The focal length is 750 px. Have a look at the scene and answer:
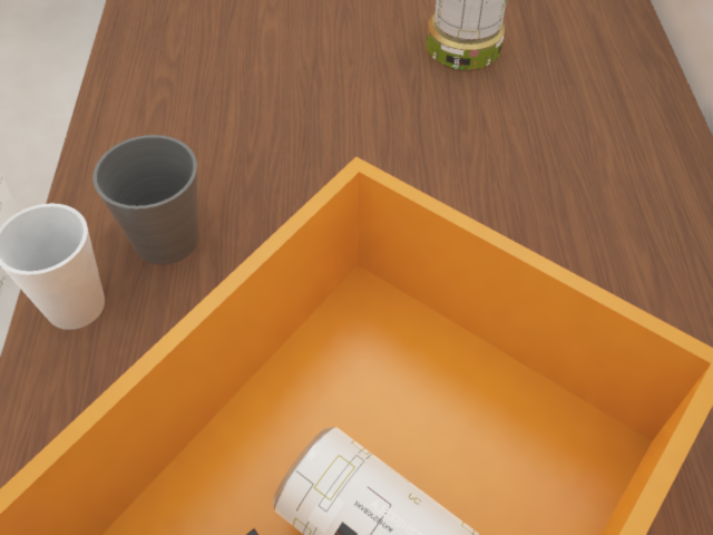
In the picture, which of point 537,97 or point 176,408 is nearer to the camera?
point 176,408

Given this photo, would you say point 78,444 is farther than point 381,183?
No

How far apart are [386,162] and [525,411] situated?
0.957 ft

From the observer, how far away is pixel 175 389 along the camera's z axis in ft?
1.659

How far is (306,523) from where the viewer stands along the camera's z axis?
46.2 centimetres

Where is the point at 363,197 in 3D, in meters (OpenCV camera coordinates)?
(0.006, -0.055, 0.592)

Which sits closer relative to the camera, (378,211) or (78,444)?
(78,444)

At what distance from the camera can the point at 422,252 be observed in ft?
1.937

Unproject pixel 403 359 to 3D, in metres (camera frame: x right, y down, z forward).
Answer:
(0.038, 0.074, 0.608)

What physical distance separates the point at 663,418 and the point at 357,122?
41.9cm

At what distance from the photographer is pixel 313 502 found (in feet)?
1.499

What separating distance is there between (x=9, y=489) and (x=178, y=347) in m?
0.125

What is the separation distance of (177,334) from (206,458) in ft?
0.400

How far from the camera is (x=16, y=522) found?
430 millimetres

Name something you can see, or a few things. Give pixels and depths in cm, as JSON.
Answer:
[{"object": "cup", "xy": [148, 183], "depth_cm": 67.1}]

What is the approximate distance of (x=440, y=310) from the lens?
63.0cm

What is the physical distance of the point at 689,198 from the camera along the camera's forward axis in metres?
0.719

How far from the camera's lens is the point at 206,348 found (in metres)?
0.513
